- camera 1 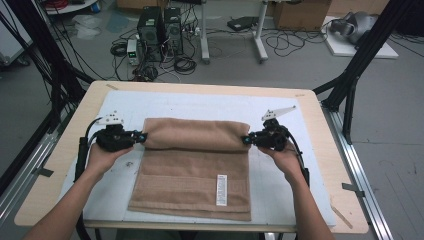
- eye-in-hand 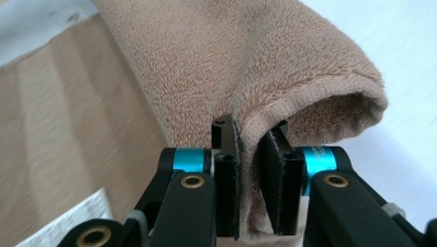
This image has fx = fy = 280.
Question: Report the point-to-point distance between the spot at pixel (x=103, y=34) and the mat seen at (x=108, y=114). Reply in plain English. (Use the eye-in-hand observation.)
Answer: About 12.6 centimetres.

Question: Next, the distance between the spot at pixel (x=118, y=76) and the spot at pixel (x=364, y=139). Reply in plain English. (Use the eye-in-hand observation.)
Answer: About 22.5 centimetres, straight-line.

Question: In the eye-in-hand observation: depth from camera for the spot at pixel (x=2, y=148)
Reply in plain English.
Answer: Roughly 26.3 centimetres from the viewpoint.

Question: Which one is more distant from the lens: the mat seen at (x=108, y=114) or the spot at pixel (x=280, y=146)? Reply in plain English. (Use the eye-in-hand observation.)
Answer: The mat seen at (x=108, y=114), I'd say.

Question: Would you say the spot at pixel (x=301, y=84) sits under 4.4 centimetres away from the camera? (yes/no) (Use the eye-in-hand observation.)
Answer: no

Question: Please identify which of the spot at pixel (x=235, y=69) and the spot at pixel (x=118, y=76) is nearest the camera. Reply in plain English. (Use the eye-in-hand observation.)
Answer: Pretty sure it's the spot at pixel (x=235, y=69).

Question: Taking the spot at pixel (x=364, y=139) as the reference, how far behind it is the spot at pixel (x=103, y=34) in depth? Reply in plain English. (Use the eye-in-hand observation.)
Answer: By about 14.4 centimetres.

